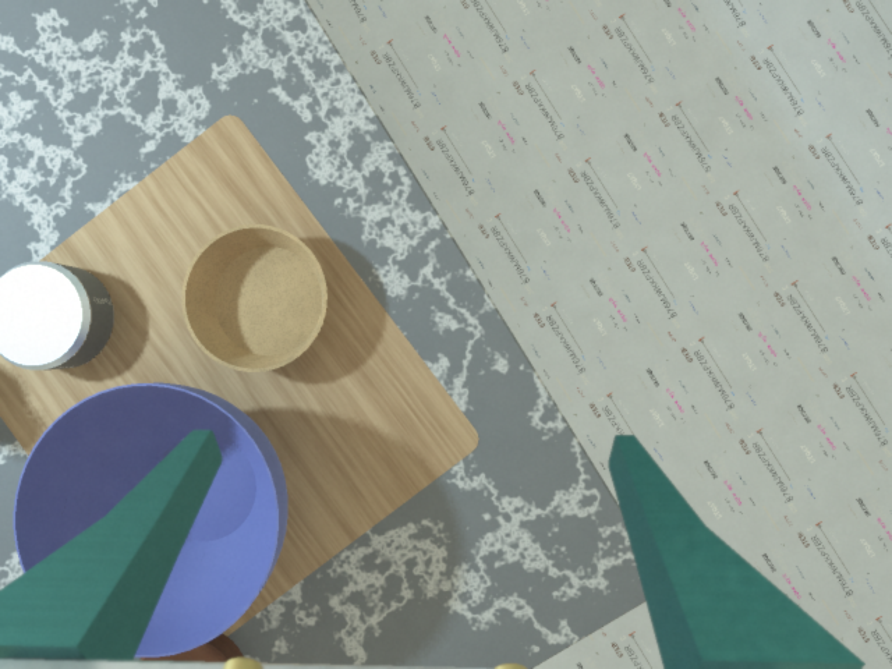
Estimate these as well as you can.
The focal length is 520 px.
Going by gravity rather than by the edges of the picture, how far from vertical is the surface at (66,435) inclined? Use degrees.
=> 10
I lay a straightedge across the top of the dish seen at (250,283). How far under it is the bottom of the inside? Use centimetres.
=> 2.8
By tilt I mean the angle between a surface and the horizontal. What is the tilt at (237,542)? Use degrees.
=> 37
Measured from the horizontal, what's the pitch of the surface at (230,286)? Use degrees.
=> 0
